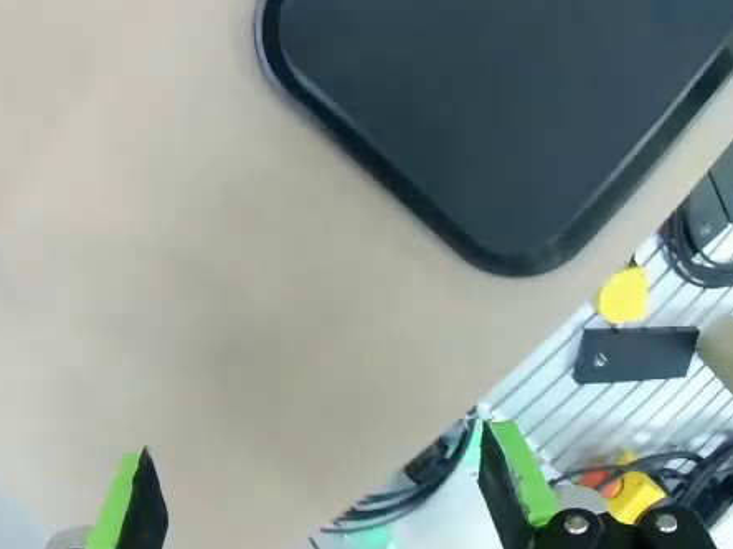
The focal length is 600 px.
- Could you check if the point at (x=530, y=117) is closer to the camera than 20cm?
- No.
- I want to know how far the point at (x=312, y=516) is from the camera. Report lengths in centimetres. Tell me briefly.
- That's 46.8cm.
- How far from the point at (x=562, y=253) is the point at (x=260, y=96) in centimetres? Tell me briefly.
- Just about 22.2cm.
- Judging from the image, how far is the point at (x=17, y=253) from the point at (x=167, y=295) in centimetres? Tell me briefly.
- About 11.0cm apart.
